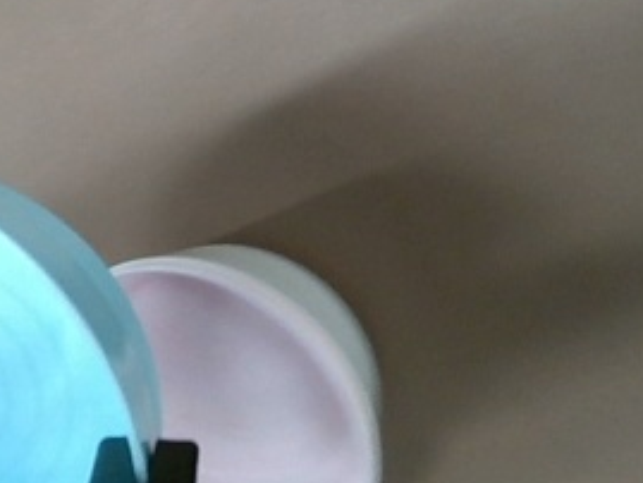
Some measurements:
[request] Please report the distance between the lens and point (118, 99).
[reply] 32.3 cm.
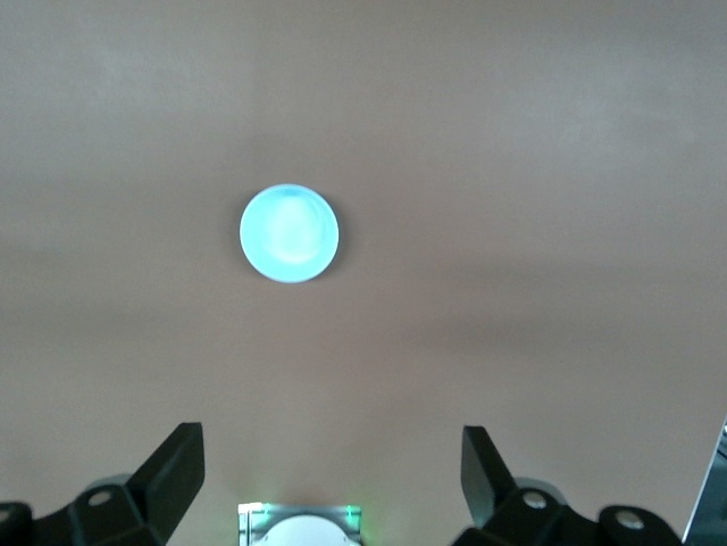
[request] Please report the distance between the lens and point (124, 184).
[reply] 54.9 cm.
